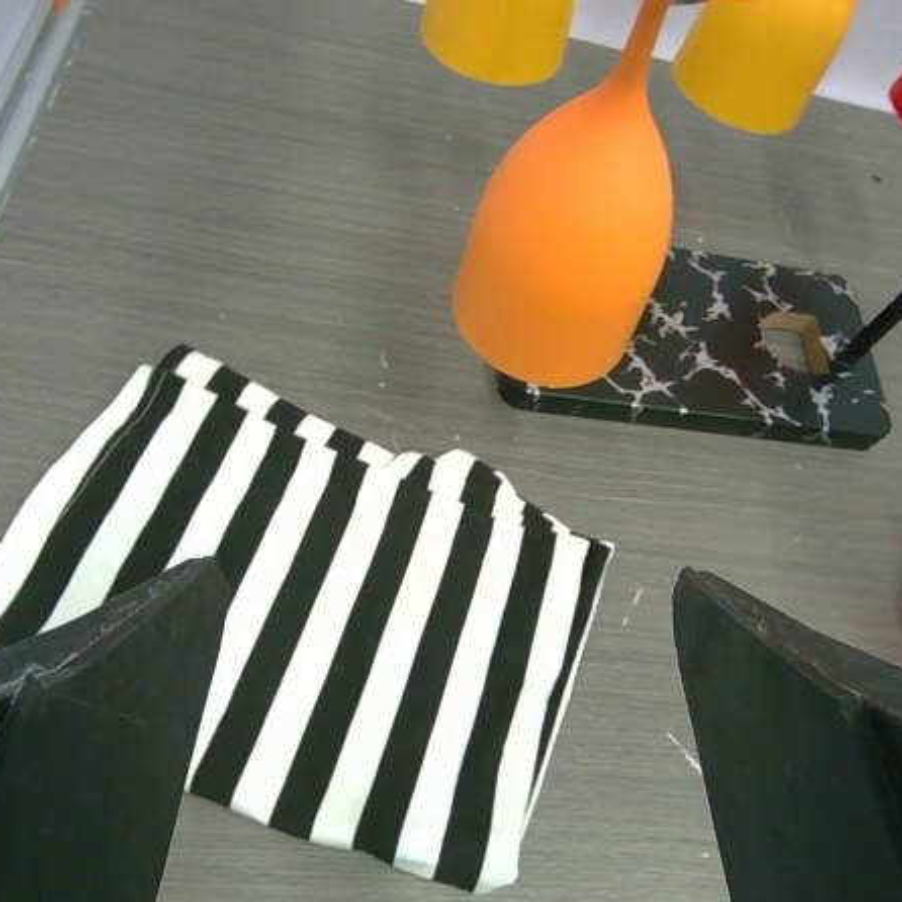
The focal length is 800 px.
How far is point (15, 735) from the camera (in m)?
0.079
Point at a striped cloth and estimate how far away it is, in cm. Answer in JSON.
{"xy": [411, 607], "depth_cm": 40.6}
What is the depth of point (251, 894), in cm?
34.2
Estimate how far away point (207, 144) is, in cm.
53.3
